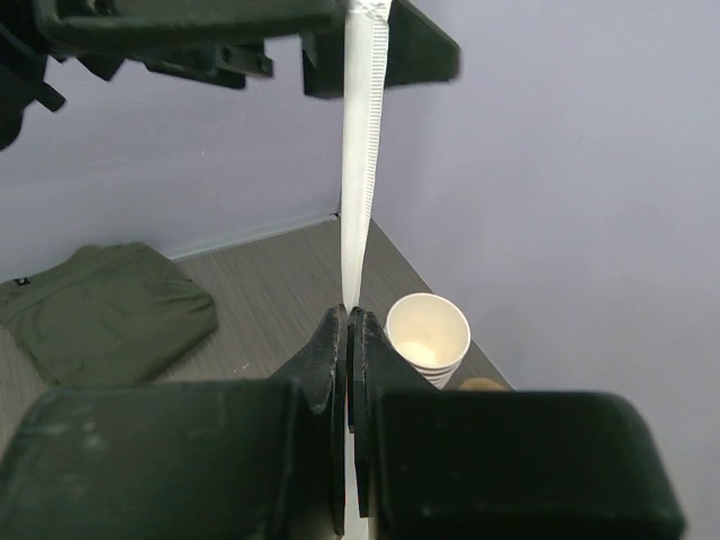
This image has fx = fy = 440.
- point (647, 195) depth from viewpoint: 46.3 centimeters
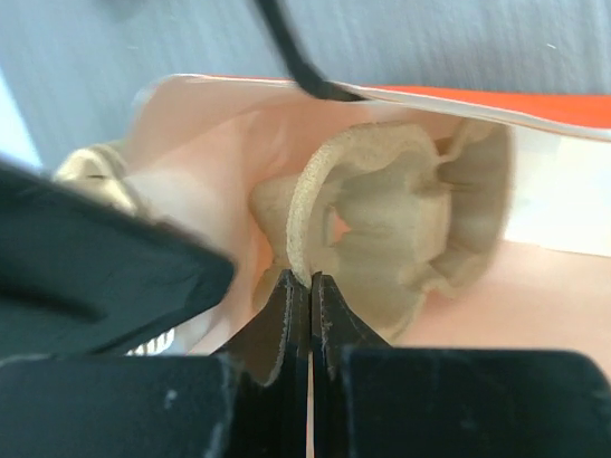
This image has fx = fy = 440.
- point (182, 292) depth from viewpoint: 11.0 centimeters
